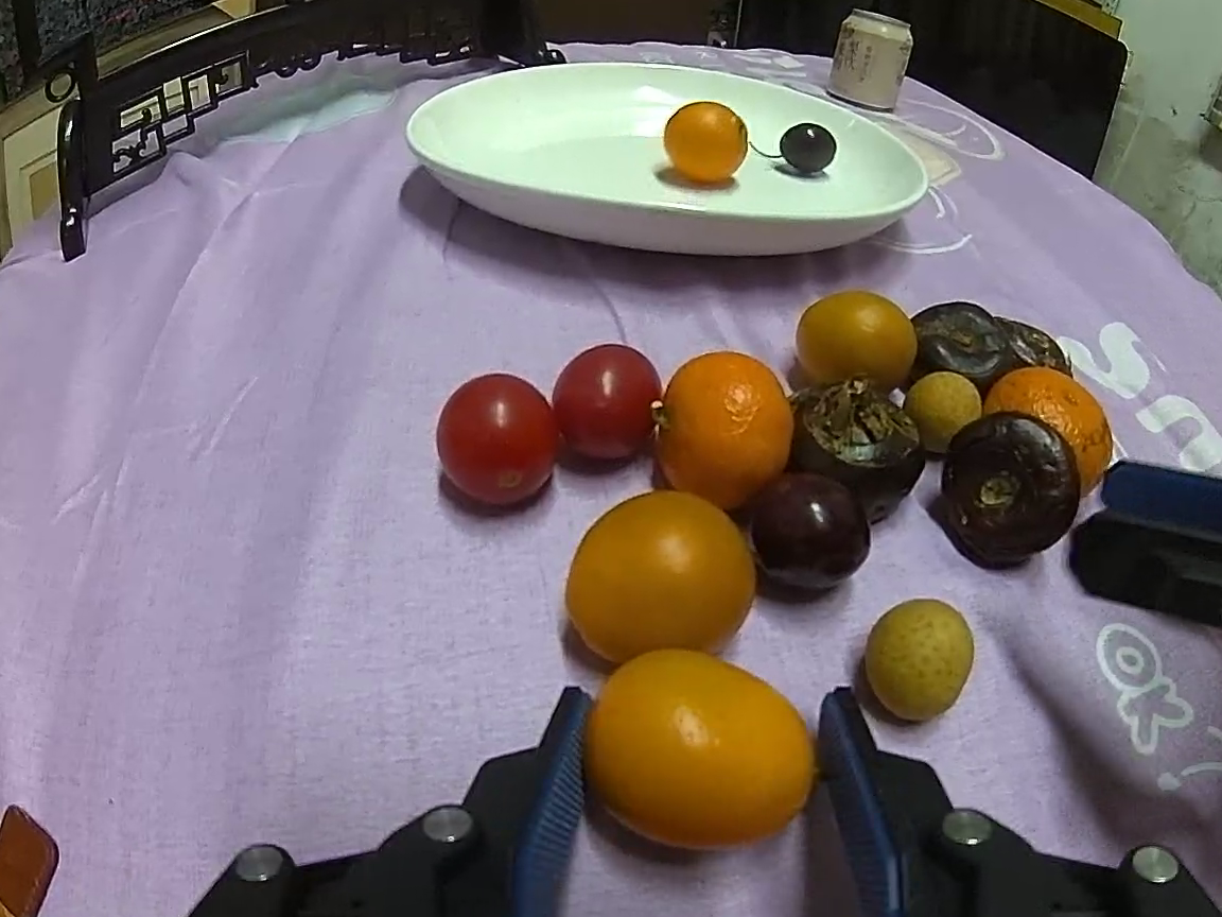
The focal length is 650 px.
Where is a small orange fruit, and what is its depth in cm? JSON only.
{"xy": [704, 142], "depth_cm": 26.0}
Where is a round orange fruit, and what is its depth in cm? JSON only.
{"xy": [661, 576], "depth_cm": 11.7}
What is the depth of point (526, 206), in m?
0.20
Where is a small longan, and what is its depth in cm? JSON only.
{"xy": [920, 659], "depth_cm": 12.6}
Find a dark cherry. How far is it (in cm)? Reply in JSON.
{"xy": [804, 151], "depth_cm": 28.8}
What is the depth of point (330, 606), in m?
0.13
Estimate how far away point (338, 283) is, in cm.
20.5
